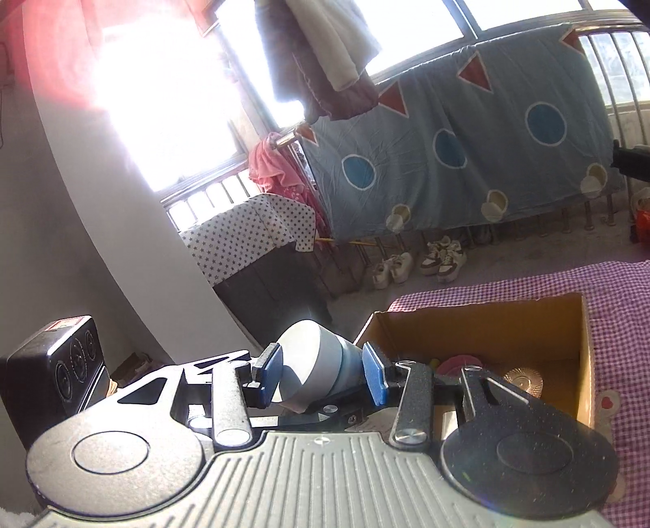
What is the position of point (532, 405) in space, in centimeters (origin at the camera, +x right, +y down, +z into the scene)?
(5.6, 3.4, 6.1)

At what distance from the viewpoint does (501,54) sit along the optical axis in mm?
871

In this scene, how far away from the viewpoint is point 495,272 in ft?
4.10

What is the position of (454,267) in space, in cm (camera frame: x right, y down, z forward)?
(63.9, -4.9, 138.1)

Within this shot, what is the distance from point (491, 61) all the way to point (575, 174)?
633mm

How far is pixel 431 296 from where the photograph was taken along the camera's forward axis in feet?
1.94

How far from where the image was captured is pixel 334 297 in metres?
1.84

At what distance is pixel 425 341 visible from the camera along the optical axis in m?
0.41

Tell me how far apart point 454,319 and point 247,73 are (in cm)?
225.3

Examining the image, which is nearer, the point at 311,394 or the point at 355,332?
the point at 311,394

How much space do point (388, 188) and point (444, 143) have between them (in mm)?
411

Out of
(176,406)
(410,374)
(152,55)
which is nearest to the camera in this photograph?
(176,406)

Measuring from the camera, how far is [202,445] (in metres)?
0.05

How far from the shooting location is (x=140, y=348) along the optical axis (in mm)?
1085

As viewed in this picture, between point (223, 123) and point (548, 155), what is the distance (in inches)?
79.24

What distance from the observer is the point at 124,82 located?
130.4 cm

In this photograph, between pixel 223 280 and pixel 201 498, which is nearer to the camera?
pixel 201 498

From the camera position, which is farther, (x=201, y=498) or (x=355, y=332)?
(x=355, y=332)

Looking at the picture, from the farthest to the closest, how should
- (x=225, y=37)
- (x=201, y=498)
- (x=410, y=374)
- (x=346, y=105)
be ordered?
(x=225, y=37), (x=346, y=105), (x=410, y=374), (x=201, y=498)

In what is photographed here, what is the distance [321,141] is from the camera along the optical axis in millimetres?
1610

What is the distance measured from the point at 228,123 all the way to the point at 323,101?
1243 millimetres

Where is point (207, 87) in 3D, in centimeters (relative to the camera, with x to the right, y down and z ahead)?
(-82.4, -135.8, 175.0)

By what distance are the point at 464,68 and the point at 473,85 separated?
0.09 meters
